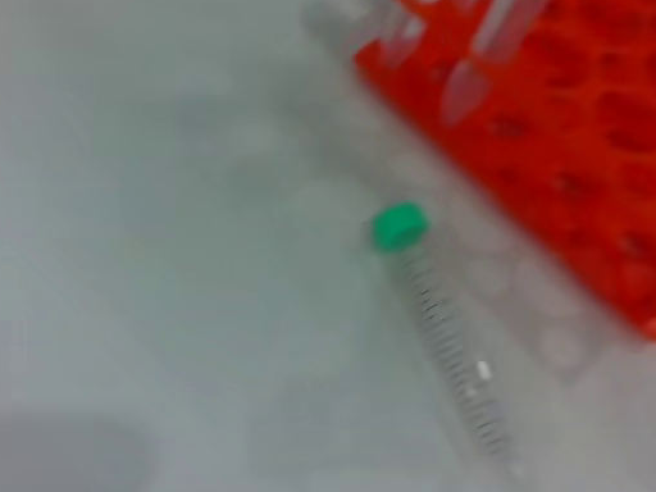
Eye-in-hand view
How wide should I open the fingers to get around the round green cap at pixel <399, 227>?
Close to 0.8 in.
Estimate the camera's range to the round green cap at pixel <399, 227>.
About 11.5 in.
